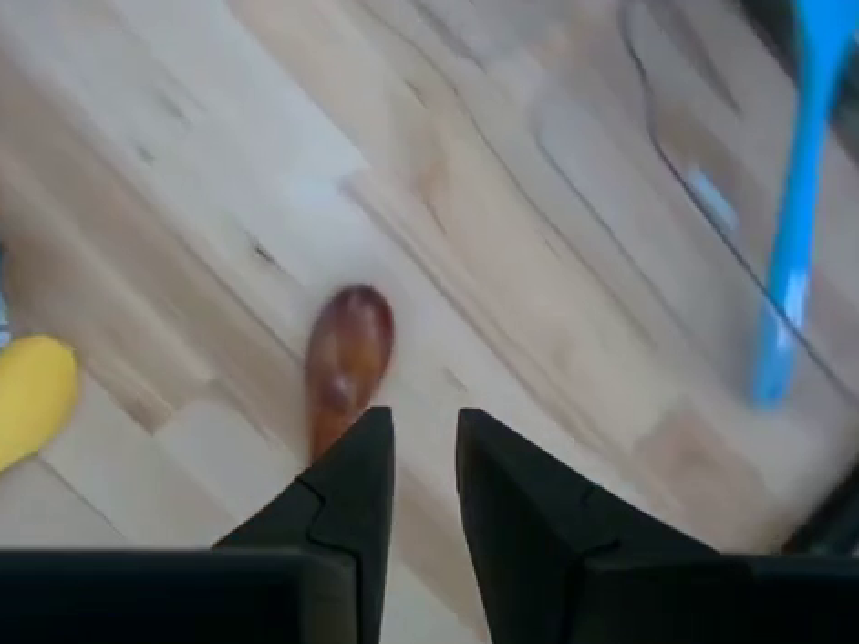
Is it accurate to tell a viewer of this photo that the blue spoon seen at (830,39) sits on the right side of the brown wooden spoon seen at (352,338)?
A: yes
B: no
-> A
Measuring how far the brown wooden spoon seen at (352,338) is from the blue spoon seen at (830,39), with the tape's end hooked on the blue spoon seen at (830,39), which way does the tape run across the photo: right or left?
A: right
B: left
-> B
